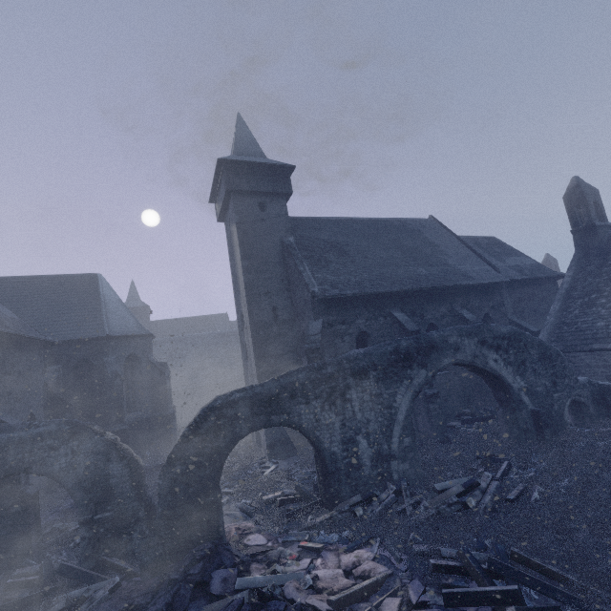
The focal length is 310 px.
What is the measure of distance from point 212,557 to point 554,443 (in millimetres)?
11833

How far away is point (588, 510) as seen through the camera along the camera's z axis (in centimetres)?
705

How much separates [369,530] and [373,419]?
291 cm

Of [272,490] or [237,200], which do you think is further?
[237,200]

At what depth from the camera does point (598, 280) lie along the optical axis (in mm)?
16922

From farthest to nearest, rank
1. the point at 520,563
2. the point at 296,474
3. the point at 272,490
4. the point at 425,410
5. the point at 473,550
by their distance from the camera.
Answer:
the point at 425,410, the point at 296,474, the point at 272,490, the point at 473,550, the point at 520,563

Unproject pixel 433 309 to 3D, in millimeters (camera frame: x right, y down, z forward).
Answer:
(6981, 234, 16609)

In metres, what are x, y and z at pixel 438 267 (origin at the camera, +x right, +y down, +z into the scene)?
(8.00, -2.26, 18.34)

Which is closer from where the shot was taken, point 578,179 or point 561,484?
point 561,484

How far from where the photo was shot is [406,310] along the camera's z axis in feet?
52.2

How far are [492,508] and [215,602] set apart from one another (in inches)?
266

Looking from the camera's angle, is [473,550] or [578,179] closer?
[473,550]

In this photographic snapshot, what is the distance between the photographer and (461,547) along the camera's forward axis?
5984 mm

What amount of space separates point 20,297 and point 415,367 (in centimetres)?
2242

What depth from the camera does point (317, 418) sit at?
9.03m

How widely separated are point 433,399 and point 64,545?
1408cm

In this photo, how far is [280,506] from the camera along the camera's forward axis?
940 cm

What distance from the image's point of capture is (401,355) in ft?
33.7

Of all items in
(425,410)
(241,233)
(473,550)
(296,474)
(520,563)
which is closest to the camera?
(520,563)

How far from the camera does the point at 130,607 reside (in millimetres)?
6141

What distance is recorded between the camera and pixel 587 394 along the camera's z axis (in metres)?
12.5

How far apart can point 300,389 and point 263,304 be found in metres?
7.38

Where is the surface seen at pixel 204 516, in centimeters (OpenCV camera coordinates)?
(-257, 538, 780)
